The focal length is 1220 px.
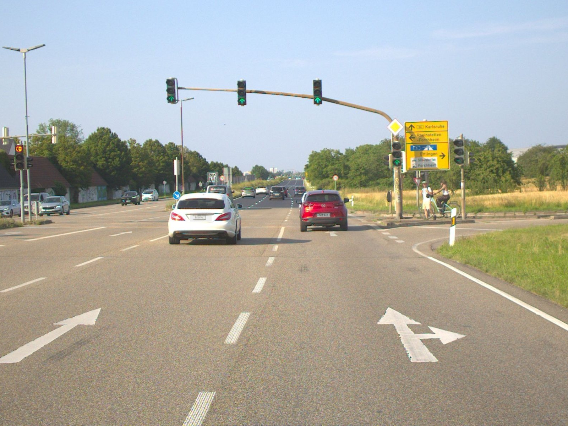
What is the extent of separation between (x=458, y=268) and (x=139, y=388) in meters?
13.7

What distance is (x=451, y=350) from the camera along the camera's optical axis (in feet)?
36.9

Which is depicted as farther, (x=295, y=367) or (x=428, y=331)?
(x=428, y=331)

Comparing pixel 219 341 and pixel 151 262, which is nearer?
pixel 219 341

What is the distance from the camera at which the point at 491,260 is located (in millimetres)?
23523

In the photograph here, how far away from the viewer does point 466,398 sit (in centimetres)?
874

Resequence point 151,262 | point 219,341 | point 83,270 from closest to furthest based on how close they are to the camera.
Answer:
point 219,341
point 83,270
point 151,262

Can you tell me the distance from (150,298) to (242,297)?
4.16 feet

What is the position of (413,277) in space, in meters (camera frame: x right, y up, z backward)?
(2.17, -1.06, -20.36)

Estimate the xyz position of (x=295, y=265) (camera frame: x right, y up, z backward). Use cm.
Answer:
(23, -100, -2360)

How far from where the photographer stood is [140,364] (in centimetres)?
1052

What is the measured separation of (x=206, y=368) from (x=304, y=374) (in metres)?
0.88

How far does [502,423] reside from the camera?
782 cm

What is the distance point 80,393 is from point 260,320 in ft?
16.7

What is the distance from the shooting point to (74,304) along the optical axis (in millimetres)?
15987

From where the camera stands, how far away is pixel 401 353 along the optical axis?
439 inches

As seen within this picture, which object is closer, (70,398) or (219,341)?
(70,398)

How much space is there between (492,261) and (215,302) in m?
8.97

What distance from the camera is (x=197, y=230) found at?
105 feet

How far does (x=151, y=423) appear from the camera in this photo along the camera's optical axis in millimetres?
7789

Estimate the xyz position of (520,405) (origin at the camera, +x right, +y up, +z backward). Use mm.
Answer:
(1607, -1298, -8281)

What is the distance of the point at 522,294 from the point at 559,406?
340 inches

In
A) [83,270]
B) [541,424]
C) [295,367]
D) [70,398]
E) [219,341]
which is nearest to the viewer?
[541,424]
